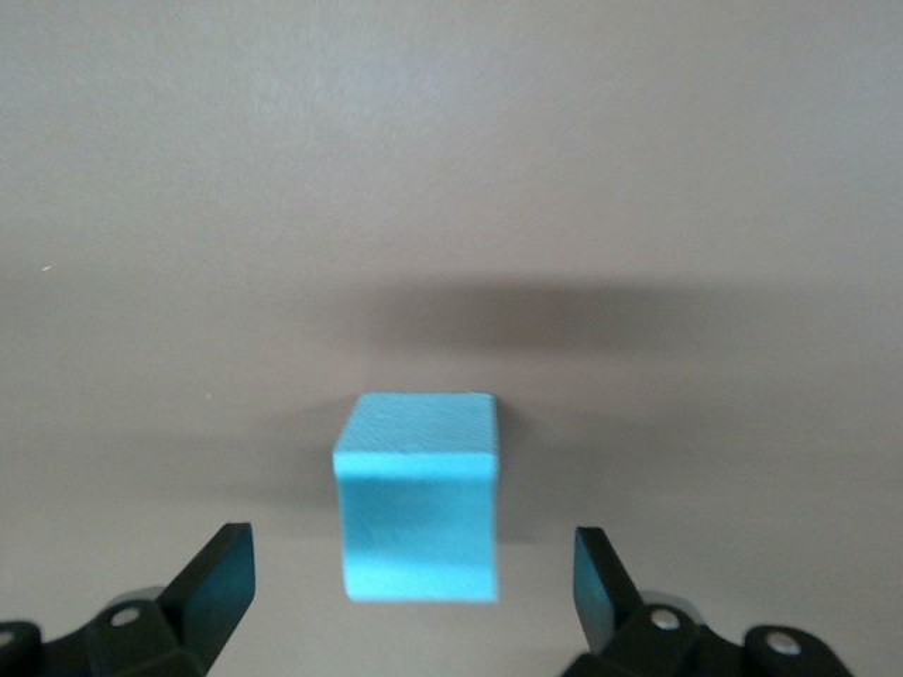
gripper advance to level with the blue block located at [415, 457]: 3.5 centimeters
